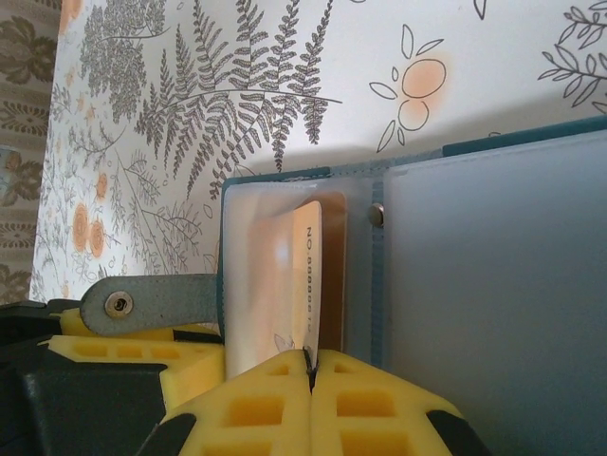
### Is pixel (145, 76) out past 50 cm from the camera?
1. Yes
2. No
2. No

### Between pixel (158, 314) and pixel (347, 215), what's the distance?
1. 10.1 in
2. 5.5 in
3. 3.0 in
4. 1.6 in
3. 3.0 in

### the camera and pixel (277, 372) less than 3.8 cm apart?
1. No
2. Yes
1. No

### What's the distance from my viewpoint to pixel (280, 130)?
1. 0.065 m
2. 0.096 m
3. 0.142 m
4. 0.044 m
3. 0.142 m

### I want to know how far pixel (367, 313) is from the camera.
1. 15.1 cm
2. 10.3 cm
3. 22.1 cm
2. 10.3 cm

